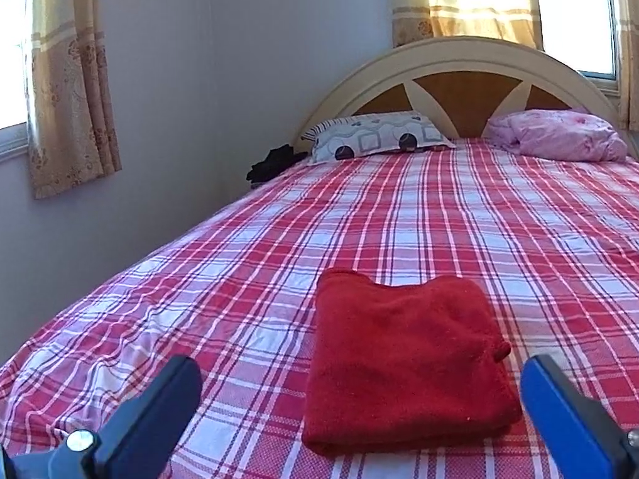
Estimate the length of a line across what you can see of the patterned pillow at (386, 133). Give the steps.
Actual span ≈ 52.8 cm
Endpoints: (314, 142), (436, 127)
Span in pixels = √((436 - 314)² + (142 - 127)²) = 123 px
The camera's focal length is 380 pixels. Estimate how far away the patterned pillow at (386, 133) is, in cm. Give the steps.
Depth = focal length · actual span / span in pixels = 380 · 52.8 / 123 = 163.1 cm
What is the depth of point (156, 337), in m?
0.447
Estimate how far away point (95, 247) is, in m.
1.281
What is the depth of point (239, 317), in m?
0.503
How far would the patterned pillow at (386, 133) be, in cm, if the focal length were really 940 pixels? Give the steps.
Depth = focal length · actual span / span in pixels = 940 · 52.8 / 123 = 403.5 cm
